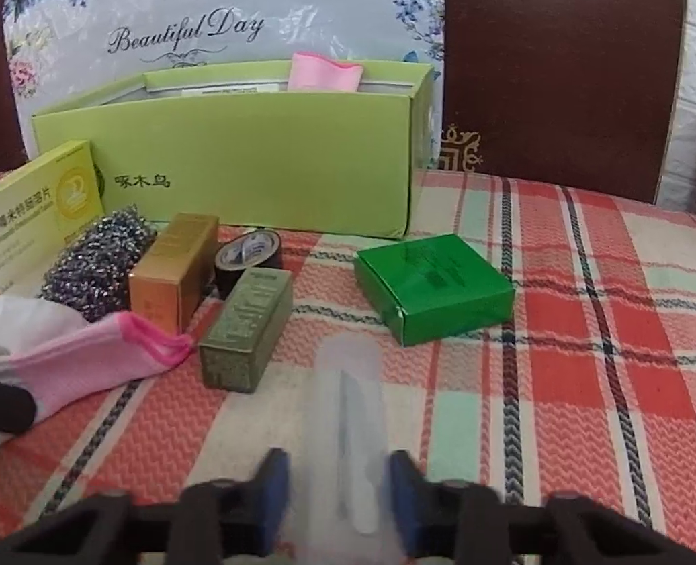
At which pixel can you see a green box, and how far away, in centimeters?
(428,286), 23.2 centimeters

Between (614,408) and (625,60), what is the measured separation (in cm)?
32.2

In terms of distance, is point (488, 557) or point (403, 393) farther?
point (403, 393)

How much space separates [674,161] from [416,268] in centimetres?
33.6

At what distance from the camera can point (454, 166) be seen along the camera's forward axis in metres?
0.44

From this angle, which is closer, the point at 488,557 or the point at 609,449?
the point at 488,557

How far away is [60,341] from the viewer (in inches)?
6.61

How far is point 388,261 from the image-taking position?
24.9 cm

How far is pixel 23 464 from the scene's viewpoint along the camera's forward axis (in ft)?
0.50

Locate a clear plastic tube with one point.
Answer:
[345, 404]

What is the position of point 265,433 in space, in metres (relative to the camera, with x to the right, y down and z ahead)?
(-0.031, 0.055, 0.176)

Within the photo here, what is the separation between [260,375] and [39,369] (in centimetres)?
9.2

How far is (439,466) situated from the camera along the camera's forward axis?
0.17 meters

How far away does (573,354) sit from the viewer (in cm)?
21.7

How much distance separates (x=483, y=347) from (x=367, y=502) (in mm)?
123

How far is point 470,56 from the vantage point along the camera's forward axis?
1.268ft

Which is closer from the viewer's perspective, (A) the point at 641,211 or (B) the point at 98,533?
(B) the point at 98,533

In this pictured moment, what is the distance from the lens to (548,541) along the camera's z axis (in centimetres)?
7.6

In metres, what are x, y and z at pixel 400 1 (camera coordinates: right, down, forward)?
(0.045, -0.241, 0.374)

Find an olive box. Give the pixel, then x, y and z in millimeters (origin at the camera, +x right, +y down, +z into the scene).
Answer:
[247,329], at (-40, 18, 195)
